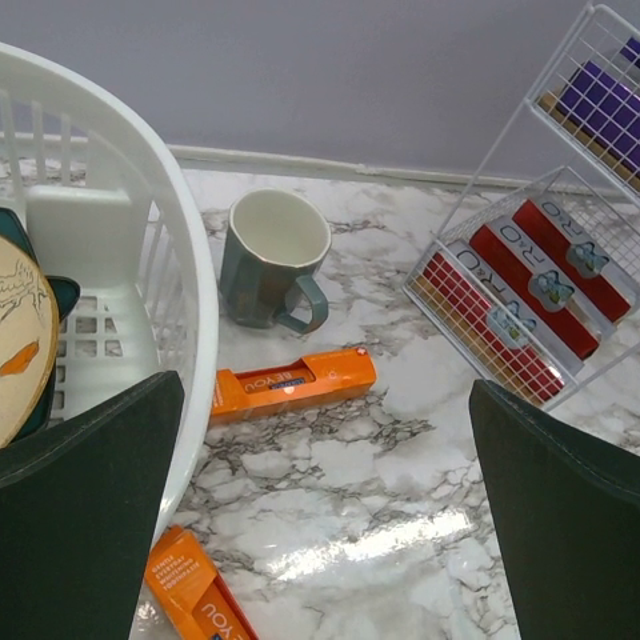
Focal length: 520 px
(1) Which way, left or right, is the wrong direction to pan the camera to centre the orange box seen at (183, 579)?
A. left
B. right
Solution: B
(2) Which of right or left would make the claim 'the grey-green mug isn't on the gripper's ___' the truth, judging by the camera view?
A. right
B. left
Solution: A
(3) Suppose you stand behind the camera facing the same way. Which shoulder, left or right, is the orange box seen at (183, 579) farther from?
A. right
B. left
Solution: A
